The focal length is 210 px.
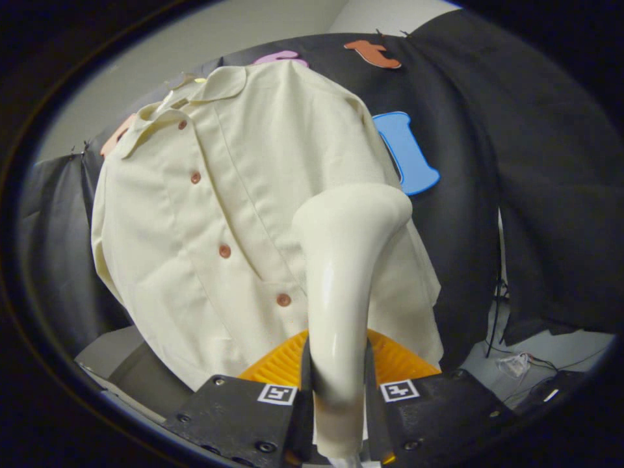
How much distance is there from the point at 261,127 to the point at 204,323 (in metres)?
0.263

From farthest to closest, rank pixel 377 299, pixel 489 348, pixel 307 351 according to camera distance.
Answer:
1. pixel 489 348
2. pixel 377 299
3. pixel 307 351

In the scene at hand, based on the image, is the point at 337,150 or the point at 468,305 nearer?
the point at 337,150

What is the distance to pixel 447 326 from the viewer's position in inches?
25.82

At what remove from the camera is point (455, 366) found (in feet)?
2.438

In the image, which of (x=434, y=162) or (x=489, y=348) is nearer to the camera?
(x=434, y=162)

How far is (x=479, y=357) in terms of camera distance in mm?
742

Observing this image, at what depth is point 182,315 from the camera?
0.642ft

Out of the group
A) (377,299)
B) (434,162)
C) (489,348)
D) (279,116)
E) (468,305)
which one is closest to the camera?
(377,299)

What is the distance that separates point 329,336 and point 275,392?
50 millimetres

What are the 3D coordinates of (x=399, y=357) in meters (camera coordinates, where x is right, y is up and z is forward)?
(0.045, -0.076, 0.089)

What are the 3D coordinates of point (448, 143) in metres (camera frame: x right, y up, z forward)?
(0.431, 0.350, 0.534)

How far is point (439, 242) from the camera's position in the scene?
575 mm

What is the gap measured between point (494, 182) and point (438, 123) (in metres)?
0.330

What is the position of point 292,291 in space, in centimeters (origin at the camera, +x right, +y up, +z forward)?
(-2.1, -6.6, 20.6)

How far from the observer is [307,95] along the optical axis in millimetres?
215

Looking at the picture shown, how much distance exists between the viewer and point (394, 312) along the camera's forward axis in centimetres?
18.9

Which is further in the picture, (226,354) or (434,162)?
(434,162)

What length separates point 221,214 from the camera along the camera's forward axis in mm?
204

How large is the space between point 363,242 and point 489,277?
0.917 metres

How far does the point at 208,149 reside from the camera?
0.209 m

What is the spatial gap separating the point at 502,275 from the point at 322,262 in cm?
114.7

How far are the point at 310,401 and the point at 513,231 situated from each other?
3.158 feet
